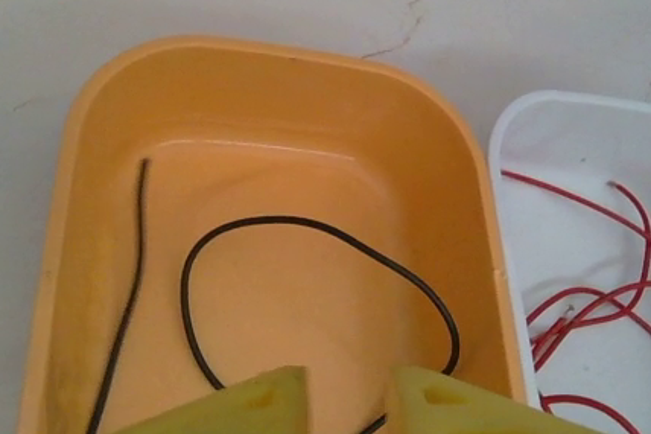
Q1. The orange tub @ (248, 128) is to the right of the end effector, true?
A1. No.

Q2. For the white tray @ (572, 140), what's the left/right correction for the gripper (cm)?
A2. right 12.3

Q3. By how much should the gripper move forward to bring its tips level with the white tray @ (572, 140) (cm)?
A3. 22.9

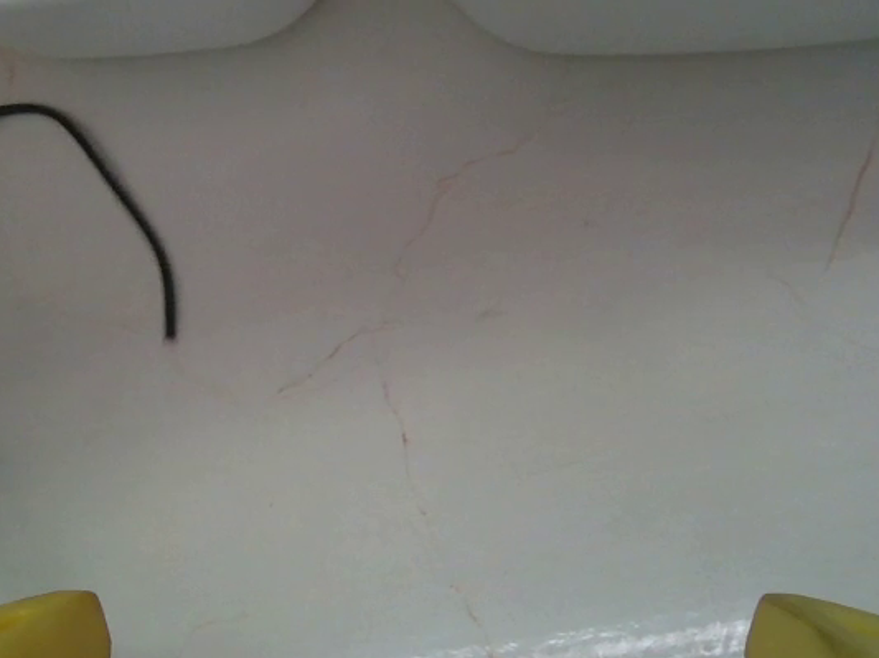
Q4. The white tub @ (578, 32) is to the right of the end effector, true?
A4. Yes.

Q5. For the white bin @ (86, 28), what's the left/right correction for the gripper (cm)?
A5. left 9.0

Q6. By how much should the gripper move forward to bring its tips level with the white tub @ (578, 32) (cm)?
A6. 10.0

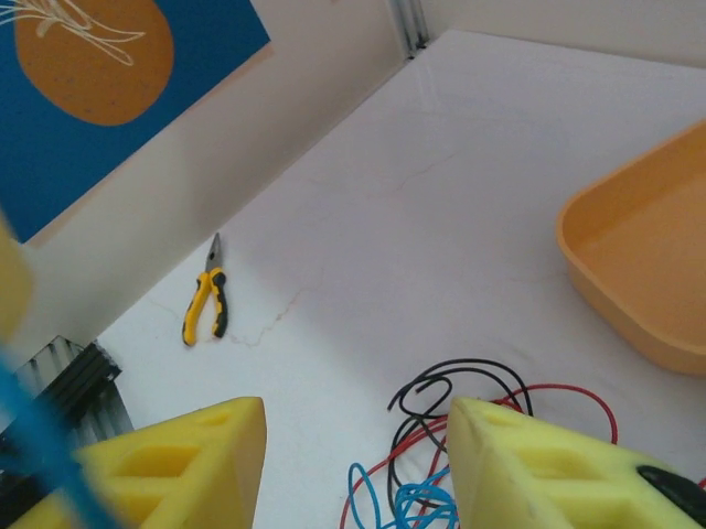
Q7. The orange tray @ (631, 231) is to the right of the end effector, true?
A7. Yes.

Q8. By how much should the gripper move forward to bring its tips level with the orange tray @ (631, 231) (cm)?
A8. 28.8

